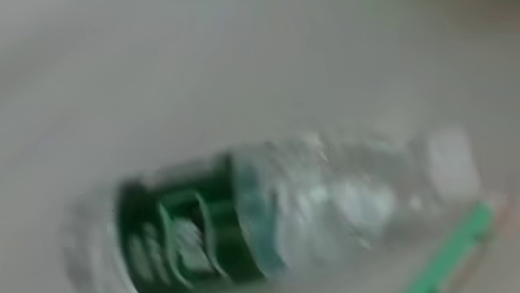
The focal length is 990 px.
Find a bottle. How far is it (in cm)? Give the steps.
Position in the image: (259, 213)
Edges: (64, 255), (474, 167)
Size in the image = √((474 − 64)² + (255 − 167)²) = 419 px
Actual size ≈ 18.3 cm
Depth = focal length × actual size / size in the image = 990 × 18.3 / 419 = 43.2 cm
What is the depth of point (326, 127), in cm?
48.6
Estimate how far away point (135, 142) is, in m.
0.53
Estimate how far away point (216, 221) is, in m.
0.41
